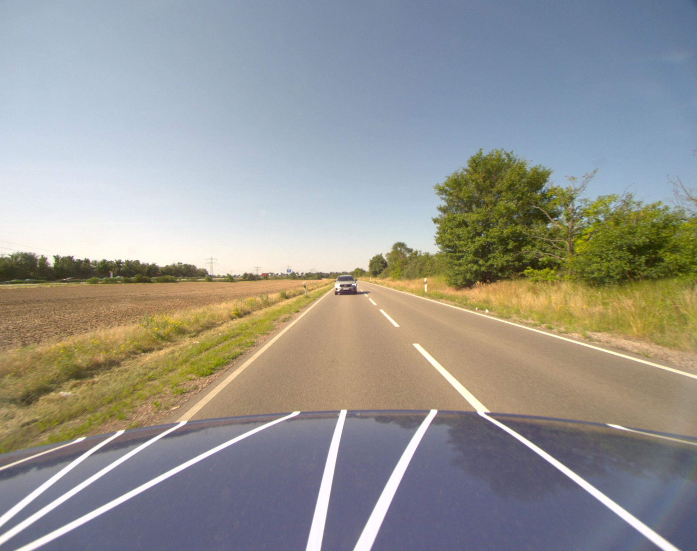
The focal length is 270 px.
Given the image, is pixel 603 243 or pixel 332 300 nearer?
pixel 603 243

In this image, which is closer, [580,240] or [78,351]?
[78,351]

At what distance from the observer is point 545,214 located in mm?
15029

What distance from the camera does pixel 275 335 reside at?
7832 mm

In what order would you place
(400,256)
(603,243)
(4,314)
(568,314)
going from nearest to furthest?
(568,314) < (603,243) < (4,314) < (400,256)

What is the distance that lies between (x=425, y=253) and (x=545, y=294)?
2725 cm

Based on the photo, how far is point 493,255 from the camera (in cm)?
1873

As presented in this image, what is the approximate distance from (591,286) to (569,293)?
1.04m

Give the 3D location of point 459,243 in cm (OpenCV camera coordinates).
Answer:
(711, -202, 1724)

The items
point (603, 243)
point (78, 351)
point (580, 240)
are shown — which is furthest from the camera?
point (580, 240)

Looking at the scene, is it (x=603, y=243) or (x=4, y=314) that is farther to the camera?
(x=4, y=314)

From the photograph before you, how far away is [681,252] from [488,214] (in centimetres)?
982

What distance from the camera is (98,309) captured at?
16.2m

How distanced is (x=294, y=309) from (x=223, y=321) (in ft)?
13.8

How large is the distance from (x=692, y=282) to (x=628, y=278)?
2.59 m

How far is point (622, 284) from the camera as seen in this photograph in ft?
30.7

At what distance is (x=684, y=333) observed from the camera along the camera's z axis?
18.5ft

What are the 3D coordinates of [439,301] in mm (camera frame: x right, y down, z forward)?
(5348, 1539, 15753)

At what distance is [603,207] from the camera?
11818mm

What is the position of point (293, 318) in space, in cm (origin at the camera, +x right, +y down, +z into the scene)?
(-229, 177, 1104)

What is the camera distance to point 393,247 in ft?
150

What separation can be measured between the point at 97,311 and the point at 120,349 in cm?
1345

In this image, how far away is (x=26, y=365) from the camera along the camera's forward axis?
4.78m
